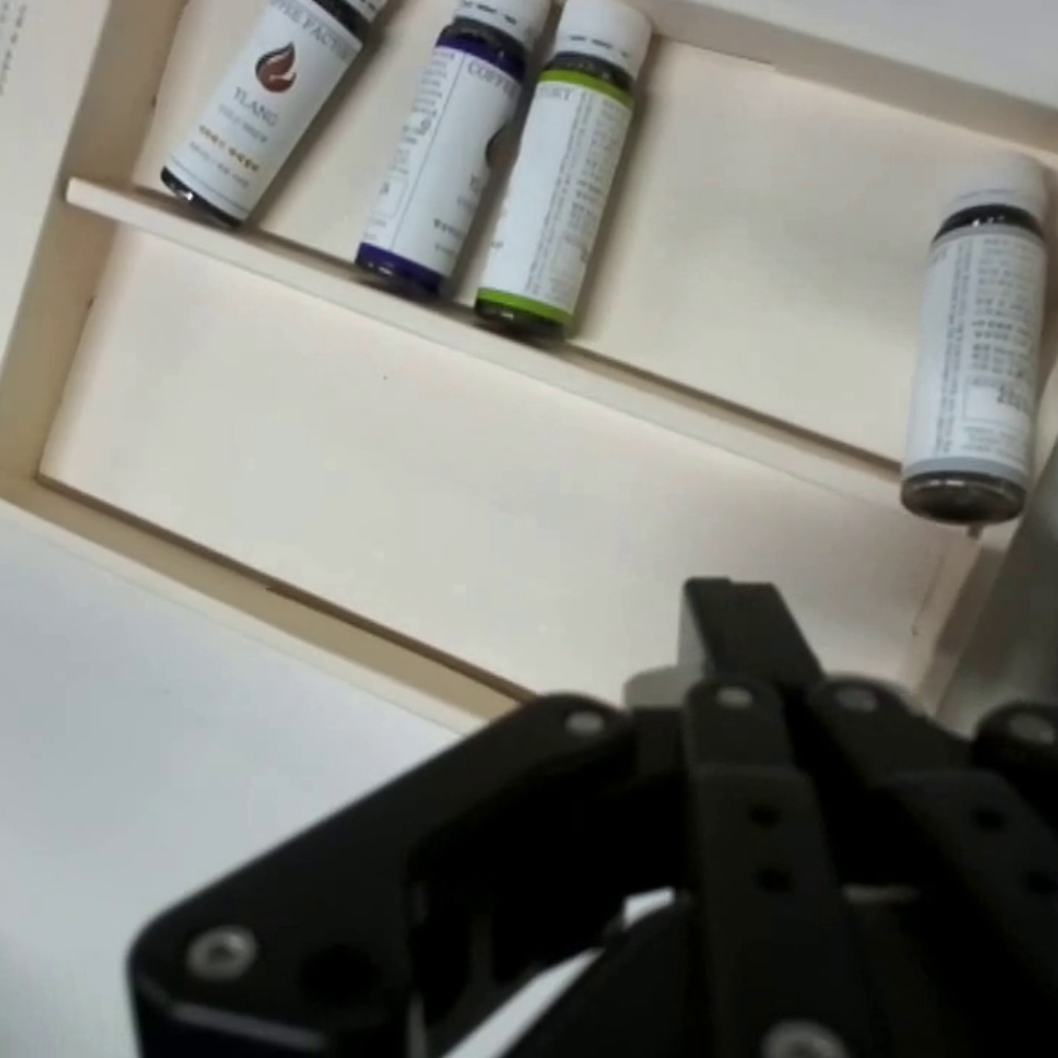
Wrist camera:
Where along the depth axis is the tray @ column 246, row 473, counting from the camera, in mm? 296 mm
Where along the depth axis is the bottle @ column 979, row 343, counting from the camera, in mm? 213 mm
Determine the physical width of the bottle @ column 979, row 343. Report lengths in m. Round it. 0.02 m
